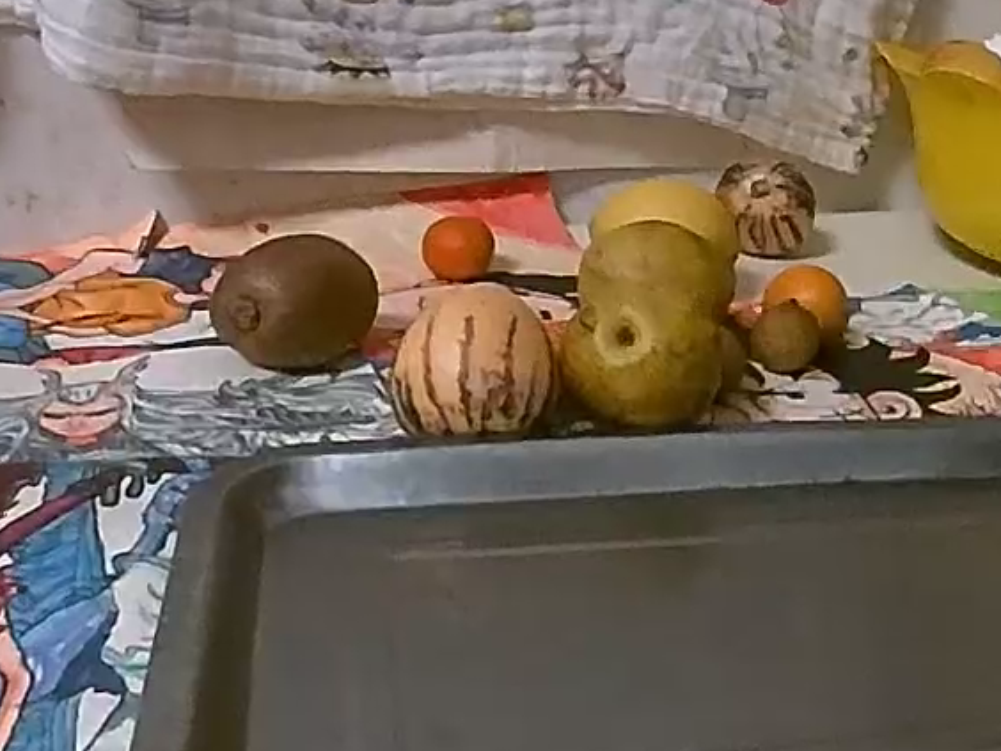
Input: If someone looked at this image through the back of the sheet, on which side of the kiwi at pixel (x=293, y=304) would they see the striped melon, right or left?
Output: left
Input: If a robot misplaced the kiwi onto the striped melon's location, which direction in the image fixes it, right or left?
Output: left
